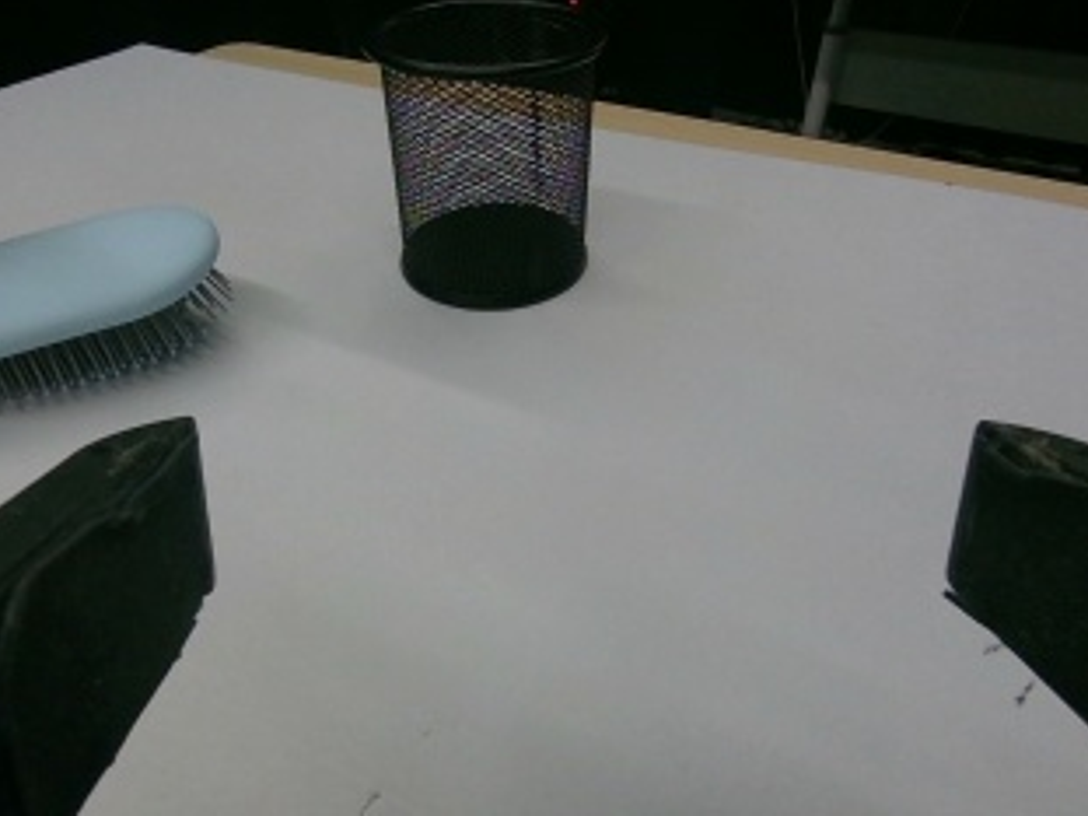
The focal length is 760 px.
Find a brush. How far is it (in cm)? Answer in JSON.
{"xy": [71, 306], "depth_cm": 26.4}
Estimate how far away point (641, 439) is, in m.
0.253
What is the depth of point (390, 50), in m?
0.282
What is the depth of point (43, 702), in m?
0.057
